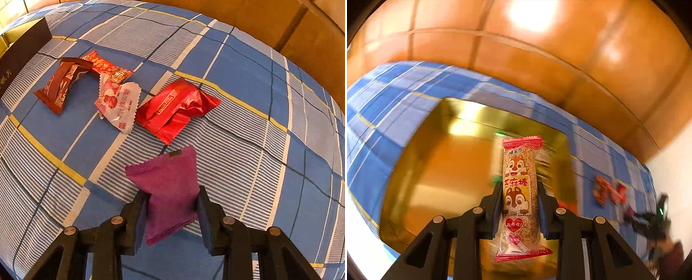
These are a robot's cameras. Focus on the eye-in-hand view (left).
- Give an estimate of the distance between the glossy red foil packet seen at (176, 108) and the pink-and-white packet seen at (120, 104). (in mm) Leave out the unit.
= 49
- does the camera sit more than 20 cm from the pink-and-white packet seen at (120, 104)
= No
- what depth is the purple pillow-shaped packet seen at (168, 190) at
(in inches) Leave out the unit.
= 4.0
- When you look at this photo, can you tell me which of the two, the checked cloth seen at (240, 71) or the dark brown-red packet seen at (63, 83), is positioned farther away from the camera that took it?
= checked cloth
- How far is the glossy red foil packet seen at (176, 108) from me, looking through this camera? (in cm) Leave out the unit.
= 14.1
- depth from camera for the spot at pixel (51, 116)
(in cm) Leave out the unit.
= 14.0
